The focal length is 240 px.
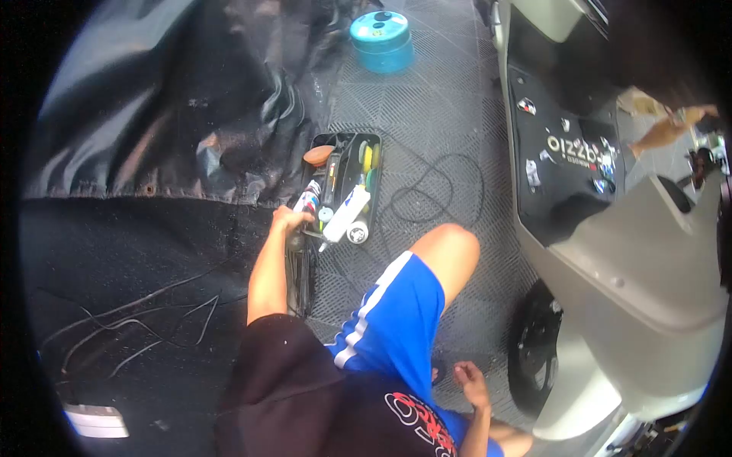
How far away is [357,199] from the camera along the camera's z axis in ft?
2.22

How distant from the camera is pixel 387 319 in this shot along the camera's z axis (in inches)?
15.63

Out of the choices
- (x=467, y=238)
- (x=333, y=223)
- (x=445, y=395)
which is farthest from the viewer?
(x=445, y=395)

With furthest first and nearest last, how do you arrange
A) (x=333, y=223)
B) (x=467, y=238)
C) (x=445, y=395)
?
1. (x=445, y=395)
2. (x=333, y=223)
3. (x=467, y=238)

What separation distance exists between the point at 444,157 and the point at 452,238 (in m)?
0.46

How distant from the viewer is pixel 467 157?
76.6 centimetres

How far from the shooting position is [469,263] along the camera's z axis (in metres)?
0.42

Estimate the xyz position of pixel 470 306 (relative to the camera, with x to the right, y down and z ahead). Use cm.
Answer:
(32.3, 25.0, 75.1)

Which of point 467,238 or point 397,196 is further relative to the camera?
point 397,196

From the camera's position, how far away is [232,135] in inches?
16.40

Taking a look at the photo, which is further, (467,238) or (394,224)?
(394,224)

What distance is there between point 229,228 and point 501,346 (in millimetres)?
967

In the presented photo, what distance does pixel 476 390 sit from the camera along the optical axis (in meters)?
0.41

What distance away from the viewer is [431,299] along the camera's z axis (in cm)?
39.2

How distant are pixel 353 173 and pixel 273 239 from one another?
0.39 metres

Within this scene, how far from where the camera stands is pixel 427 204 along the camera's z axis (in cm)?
78.6

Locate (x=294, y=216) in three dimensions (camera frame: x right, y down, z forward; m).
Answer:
(-0.216, -0.048, 0.578)

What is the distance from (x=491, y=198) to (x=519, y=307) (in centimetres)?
40.8

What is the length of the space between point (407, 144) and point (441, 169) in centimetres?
15.3

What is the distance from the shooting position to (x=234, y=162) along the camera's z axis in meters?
0.45

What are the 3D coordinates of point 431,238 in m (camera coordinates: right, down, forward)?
(0.100, 0.006, 0.440)

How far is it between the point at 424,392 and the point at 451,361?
0.41 metres
